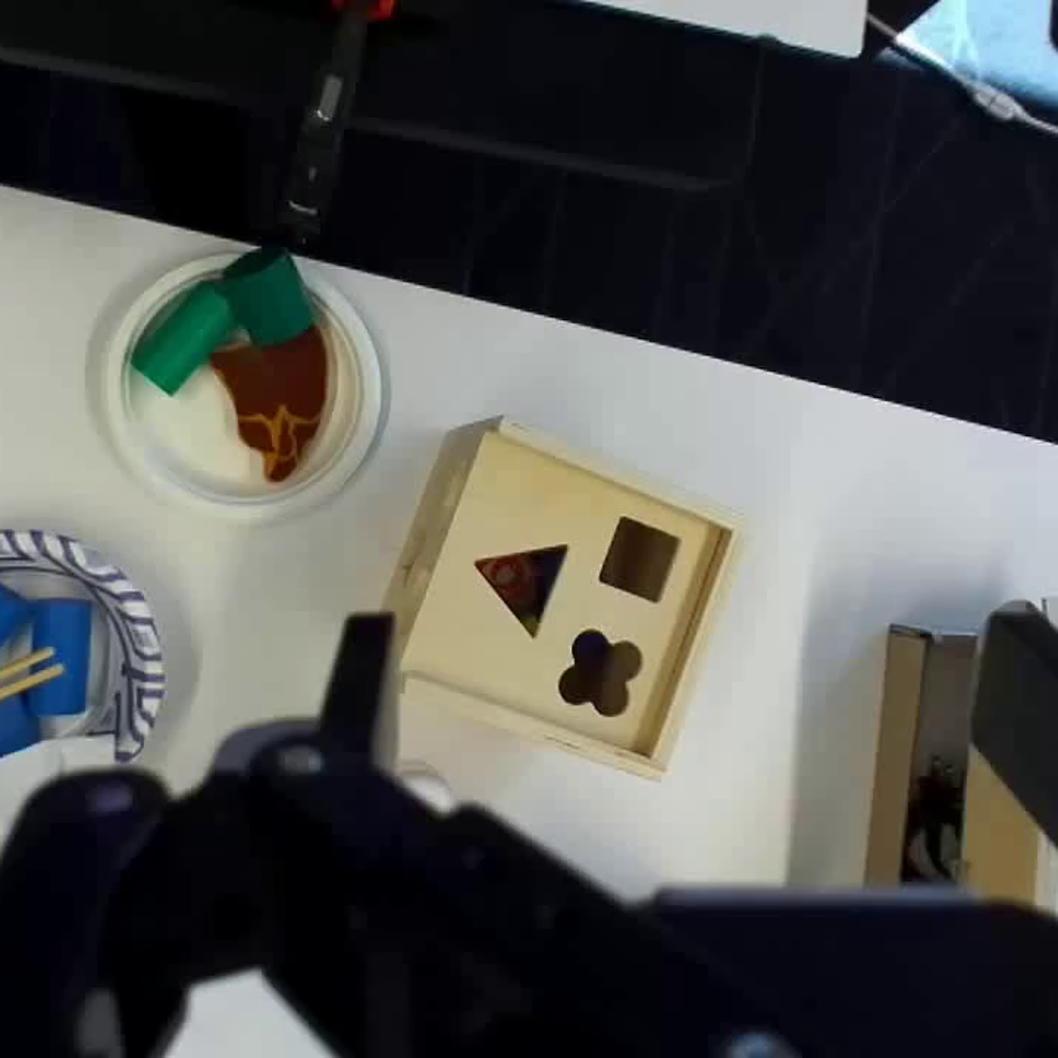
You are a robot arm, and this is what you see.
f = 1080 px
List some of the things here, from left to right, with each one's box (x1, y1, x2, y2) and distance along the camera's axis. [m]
blue block: [26, 600, 93, 717], 0.596 m
white bowl: [93, 254, 385, 523], 0.619 m
brown toy food: [210, 328, 329, 483], 0.618 m
wooden shape sorter box: [386, 419, 736, 777], 0.543 m

